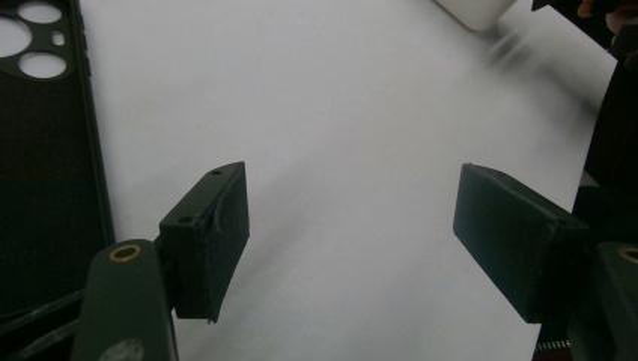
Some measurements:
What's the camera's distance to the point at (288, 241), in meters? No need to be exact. Roughly 0.16 meters
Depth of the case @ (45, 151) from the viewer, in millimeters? Roughly 134 millimeters
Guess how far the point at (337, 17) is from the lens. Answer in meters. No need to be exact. Roughly 0.26 meters
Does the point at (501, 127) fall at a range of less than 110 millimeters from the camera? No
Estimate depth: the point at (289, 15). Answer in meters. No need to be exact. Roughly 0.24 meters
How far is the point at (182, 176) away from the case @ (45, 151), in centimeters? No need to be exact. Roughly 5 centimeters
